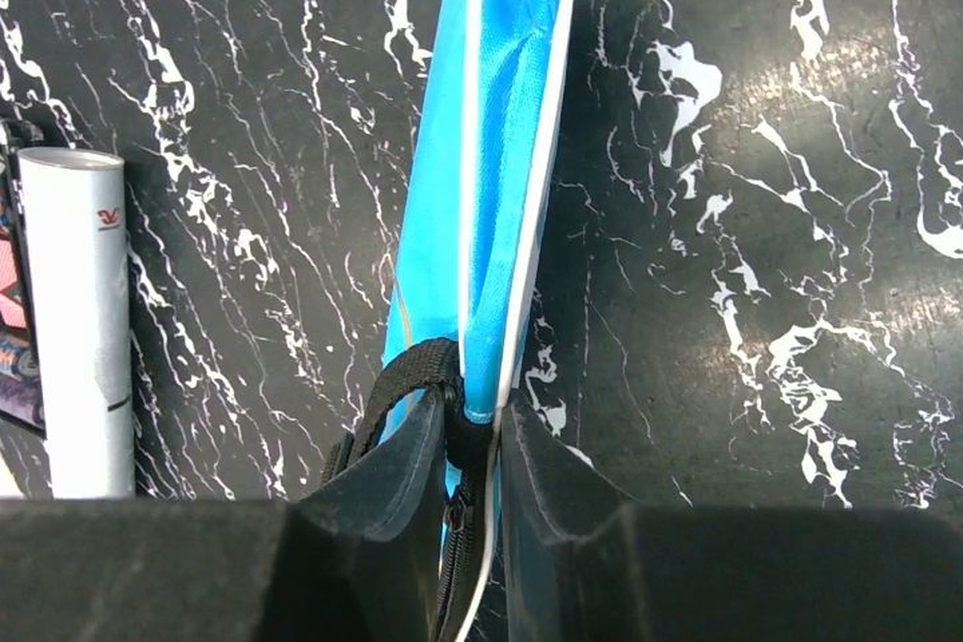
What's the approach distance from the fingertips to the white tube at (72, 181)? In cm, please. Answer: ~26.8 cm.
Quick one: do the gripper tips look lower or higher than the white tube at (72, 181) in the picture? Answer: Lower.
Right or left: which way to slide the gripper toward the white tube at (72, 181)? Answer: Left.
